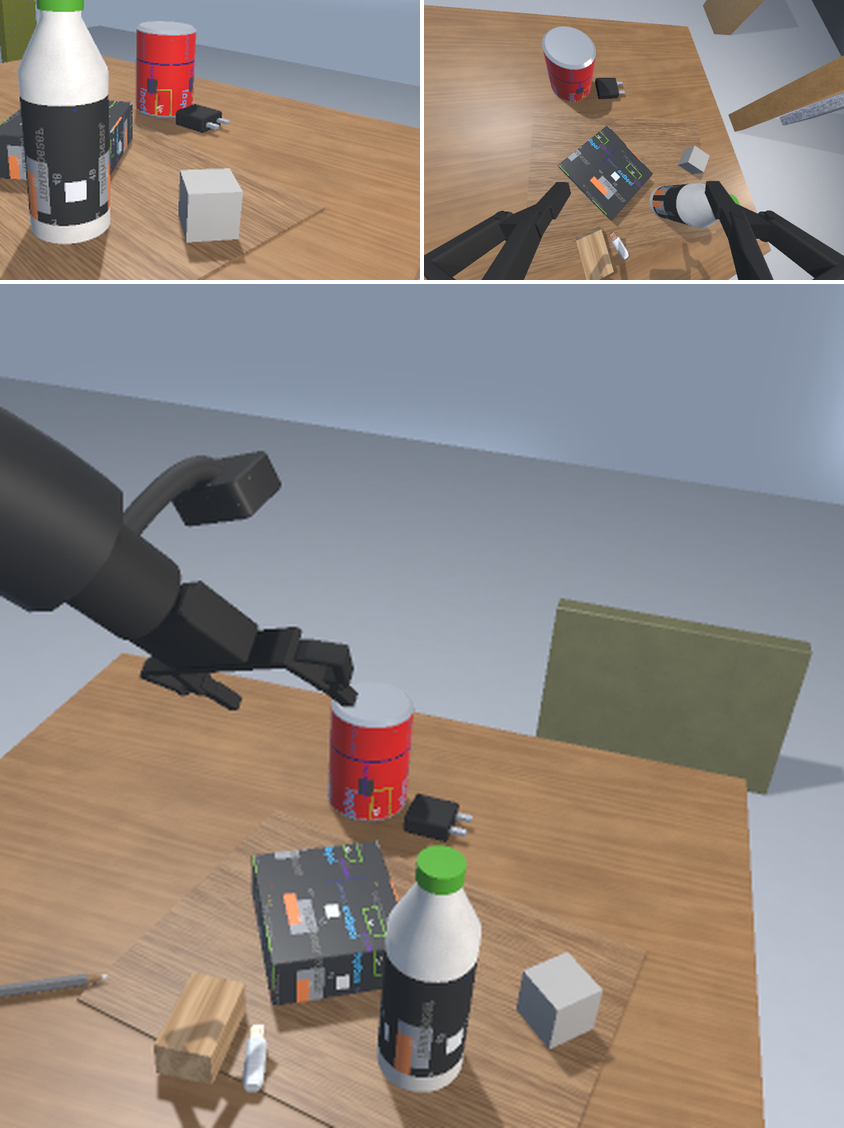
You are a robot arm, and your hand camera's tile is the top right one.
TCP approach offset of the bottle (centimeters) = 9.2
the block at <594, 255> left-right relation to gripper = left
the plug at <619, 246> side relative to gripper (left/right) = left
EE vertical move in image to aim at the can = up
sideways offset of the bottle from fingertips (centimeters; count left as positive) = -5.6
